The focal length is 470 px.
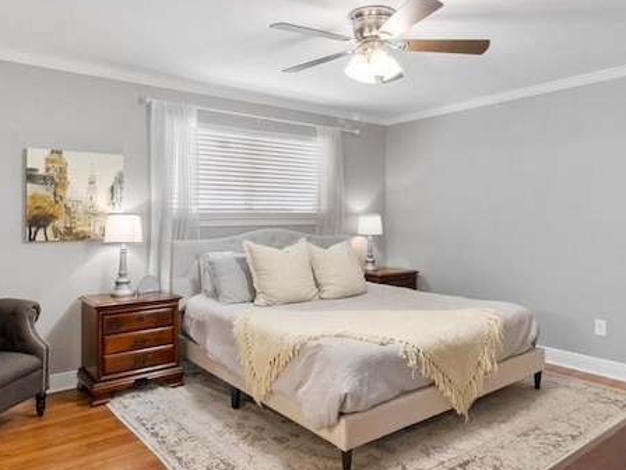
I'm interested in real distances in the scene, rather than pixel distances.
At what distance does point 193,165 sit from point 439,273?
2838 millimetres

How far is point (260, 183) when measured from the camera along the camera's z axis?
4.67 m

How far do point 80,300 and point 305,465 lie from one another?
2174 mm

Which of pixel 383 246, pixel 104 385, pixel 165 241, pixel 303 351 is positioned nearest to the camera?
pixel 303 351

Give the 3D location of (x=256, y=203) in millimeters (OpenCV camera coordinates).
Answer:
(-561, -309, 4645)

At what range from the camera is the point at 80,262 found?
365 centimetres

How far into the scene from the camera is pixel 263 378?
9.09 ft

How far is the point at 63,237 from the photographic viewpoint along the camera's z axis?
11.6ft

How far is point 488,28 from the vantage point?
3.00m

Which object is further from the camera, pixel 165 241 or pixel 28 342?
pixel 165 241

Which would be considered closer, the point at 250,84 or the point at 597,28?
the point at 597,28

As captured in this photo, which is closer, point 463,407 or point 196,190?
point 463,407

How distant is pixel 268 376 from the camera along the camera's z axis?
2729 mm

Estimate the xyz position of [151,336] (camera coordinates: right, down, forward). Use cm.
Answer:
(-122, 76, 353)

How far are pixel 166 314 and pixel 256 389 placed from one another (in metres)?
1.13

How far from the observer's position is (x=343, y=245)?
4295mm

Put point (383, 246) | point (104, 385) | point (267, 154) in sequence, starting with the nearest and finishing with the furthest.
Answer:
point (104, 385) < point (267, 154) < point (383, 246)

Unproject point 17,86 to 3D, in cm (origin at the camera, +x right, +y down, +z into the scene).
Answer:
(-215, -108, 337)

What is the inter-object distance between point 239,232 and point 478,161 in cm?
249

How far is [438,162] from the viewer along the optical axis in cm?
518

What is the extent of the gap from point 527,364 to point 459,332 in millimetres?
886

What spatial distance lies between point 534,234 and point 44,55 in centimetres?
432

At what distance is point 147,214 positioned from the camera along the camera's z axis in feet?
13.0
